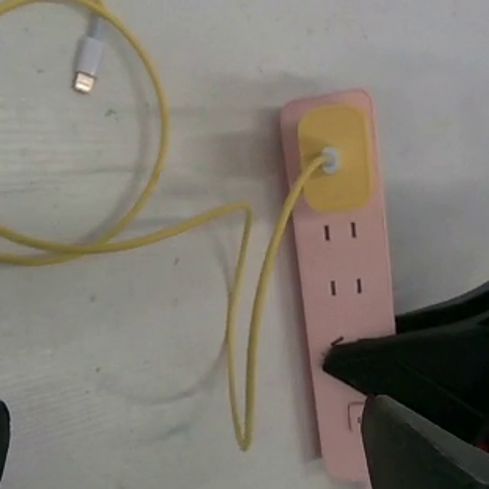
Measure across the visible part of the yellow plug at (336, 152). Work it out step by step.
Real size ≈ 4.5 cm
Endpoints: (336, 104), (336, 210)
Size in the image = 210 − 104 = 106 px
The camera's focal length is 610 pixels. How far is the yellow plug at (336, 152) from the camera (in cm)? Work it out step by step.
Depth = focal length × real size / size in the image = 610 × 4.5 / 106 = 25.9 cm
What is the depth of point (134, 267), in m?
0.268
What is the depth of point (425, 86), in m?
0.374
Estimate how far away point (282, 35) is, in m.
0.303
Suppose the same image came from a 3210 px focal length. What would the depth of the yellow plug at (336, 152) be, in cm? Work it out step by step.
Depth = focal length × real size / size in the image = 3210 × 4.5 / 106 = 136.3 cm
